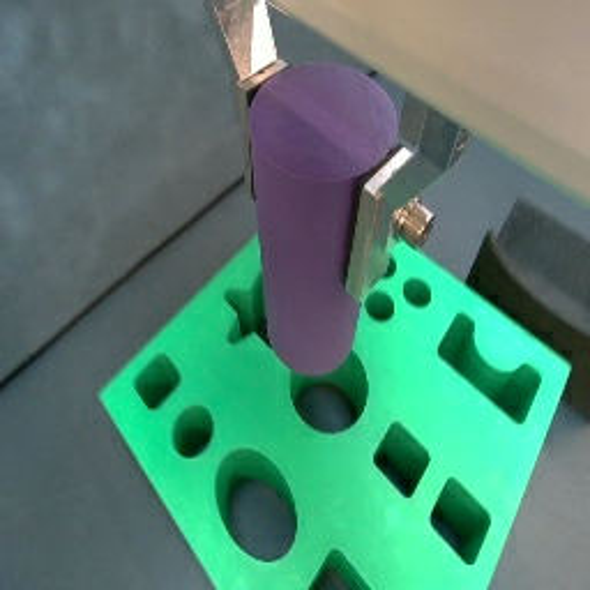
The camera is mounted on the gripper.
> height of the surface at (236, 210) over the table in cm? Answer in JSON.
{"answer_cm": 0.0}
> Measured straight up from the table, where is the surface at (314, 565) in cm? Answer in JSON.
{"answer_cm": 4.8}
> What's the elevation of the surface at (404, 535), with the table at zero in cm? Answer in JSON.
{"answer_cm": 4.9}
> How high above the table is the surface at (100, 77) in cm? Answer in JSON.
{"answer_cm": 10.1}
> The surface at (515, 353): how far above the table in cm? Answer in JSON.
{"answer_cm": 4.8}
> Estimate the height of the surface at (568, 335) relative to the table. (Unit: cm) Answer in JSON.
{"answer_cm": 4.6}
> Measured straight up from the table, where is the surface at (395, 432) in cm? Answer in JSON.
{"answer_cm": 3.9}
